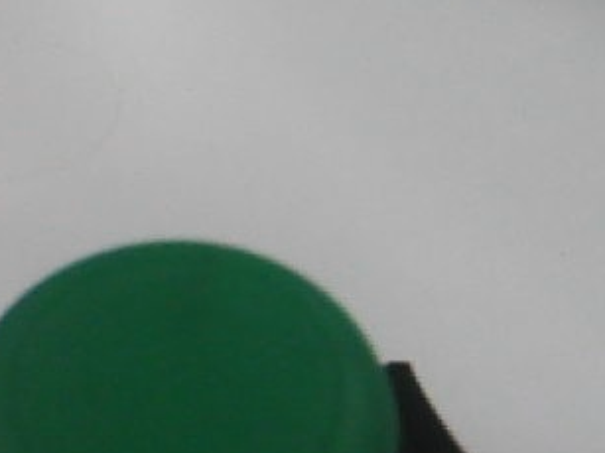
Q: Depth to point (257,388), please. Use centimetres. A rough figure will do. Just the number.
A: 8
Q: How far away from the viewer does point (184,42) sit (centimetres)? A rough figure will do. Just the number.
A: 25
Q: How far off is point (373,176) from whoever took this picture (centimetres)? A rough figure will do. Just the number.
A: 22
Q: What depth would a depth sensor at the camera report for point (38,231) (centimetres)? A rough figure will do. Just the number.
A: 20
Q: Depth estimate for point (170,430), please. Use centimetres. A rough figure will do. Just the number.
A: 8
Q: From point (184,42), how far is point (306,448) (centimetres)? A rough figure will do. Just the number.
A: 18
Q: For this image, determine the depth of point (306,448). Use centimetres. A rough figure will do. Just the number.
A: 8
